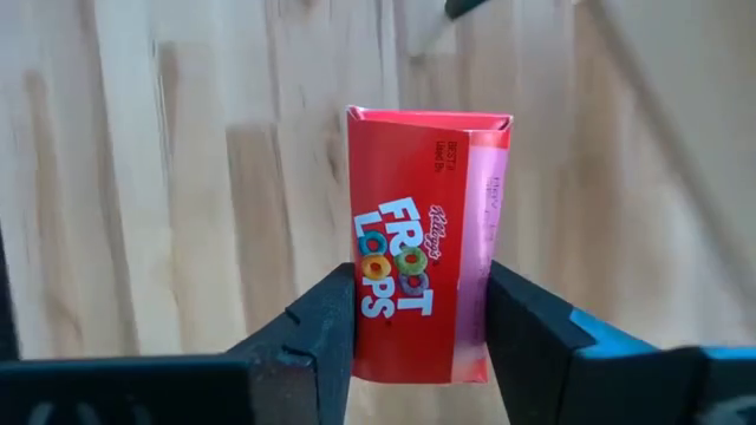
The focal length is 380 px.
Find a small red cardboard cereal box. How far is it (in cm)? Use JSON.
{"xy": [427, 155], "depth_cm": 8.4}
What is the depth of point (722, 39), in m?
0.275
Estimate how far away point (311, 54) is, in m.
0.279
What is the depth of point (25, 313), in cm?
29.6
